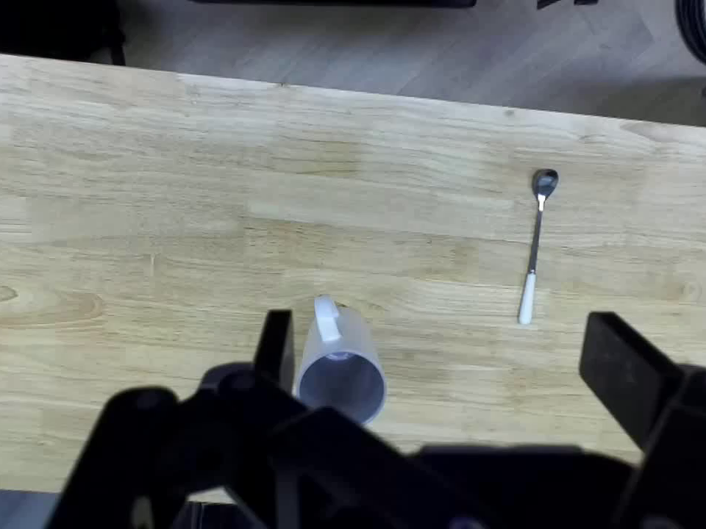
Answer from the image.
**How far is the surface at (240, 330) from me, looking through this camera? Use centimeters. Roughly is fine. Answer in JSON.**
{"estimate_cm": 62}

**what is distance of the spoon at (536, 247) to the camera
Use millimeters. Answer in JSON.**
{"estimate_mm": 594}

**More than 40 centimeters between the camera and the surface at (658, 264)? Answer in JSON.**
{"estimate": true}

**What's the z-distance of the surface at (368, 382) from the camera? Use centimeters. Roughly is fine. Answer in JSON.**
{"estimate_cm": 53}

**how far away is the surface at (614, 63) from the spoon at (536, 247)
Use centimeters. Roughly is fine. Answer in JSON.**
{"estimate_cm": 87}

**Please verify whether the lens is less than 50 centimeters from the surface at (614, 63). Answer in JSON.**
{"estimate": false}

